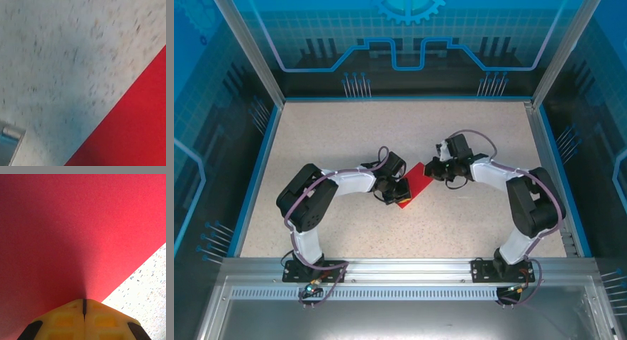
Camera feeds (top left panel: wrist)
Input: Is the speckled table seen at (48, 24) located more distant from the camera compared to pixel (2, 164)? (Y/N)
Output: Y
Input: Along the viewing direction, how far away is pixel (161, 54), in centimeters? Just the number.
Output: 14.9
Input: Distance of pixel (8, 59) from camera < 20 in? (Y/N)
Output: Y
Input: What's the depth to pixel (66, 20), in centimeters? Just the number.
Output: 21.6
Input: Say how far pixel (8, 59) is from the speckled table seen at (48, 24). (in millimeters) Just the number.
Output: 77
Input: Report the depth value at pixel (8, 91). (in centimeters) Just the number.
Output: 29.6
